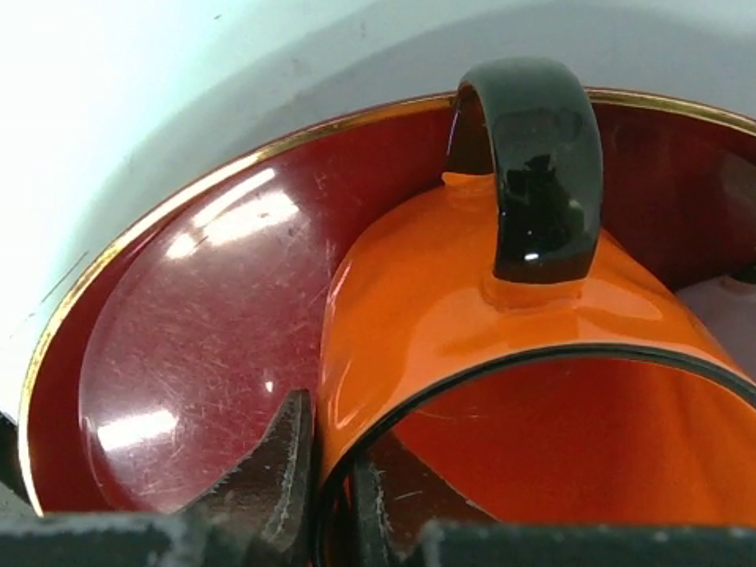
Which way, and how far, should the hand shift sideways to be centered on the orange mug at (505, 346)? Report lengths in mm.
right: 29
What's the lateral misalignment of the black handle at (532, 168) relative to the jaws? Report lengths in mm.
right: 32
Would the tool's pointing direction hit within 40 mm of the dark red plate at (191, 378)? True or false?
False
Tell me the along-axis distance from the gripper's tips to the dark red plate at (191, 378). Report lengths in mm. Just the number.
34
